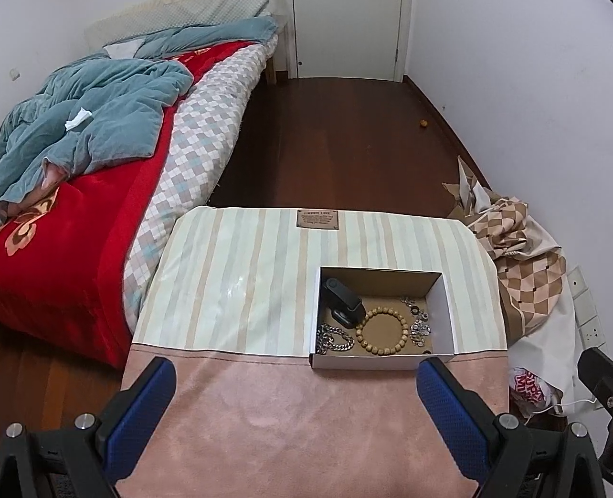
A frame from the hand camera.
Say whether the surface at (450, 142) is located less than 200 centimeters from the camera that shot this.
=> Yes
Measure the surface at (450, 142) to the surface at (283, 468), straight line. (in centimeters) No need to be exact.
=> 177 centimeters
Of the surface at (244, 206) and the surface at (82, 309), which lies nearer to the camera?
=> The surface at (82, 309)
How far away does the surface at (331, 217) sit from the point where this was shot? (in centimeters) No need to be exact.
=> 53 centimeters
